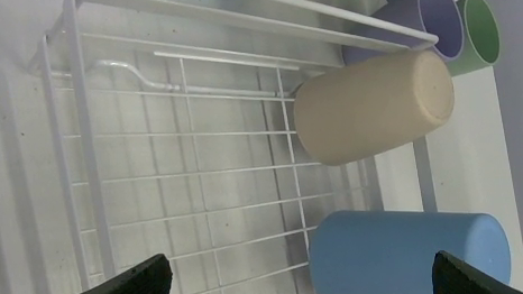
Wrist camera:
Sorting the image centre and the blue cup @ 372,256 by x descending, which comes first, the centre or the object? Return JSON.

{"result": "the object"}

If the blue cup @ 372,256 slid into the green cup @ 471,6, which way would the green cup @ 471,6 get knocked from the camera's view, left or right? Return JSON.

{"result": "right"}

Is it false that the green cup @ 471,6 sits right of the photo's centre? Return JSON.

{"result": "no"}

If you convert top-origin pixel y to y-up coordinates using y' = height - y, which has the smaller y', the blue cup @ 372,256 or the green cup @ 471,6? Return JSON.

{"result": "the blue cup"}

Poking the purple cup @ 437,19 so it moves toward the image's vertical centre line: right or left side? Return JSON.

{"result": "right"}

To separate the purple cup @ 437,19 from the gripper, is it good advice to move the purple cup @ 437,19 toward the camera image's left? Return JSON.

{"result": "no"}

